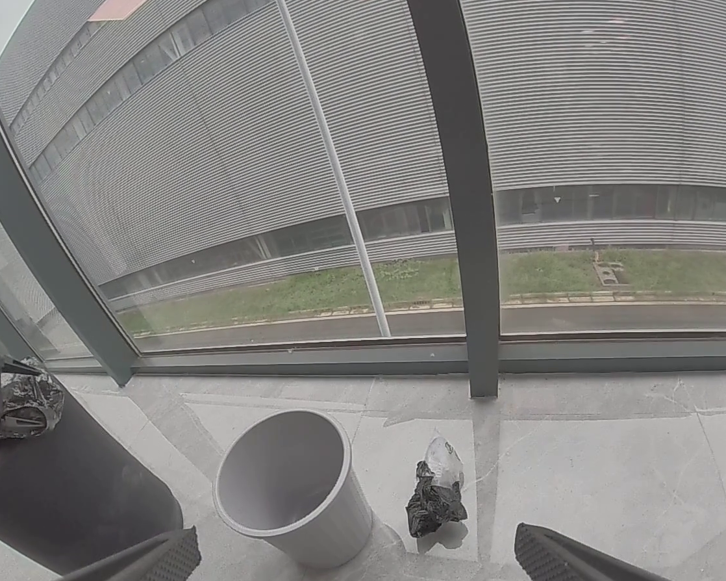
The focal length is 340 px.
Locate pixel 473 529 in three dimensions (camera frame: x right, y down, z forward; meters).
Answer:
(0.203, 0.409, 0.483)

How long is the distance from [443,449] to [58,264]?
59.11 inches

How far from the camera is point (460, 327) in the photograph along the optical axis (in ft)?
2.812

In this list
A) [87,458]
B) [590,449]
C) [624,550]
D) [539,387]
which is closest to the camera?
[624,550]

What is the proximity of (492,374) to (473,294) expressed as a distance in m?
0.207

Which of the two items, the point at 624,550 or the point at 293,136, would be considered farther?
the point at 293,136

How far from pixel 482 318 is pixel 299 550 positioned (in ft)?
1.709

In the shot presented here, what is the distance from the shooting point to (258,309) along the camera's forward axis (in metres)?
1.016

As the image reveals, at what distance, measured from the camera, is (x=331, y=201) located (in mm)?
783

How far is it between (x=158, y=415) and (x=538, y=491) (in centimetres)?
116.9

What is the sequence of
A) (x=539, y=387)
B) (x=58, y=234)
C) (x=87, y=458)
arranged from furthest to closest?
1. (x=58, y=234)
2. (x=539, y=387)
3. (x=87, y=458)

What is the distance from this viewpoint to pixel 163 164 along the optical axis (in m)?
0.831

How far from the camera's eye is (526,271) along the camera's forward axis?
0.738 meters

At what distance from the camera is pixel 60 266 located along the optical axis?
1.067 meters

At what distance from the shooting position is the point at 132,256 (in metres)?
1.040

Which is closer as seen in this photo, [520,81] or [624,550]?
[624,550]

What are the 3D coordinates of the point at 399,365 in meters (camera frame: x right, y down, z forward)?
(0.096, 0.194, 0.867)

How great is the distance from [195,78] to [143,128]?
0.221 m

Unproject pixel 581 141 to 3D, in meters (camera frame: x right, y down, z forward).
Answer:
(0.410, -0.299, 0.573)

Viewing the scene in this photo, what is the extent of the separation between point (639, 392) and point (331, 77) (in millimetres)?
936

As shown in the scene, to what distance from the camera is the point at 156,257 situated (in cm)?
101.0

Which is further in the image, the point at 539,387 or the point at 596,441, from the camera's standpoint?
the point at 539,387

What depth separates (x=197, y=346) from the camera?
1.200 m
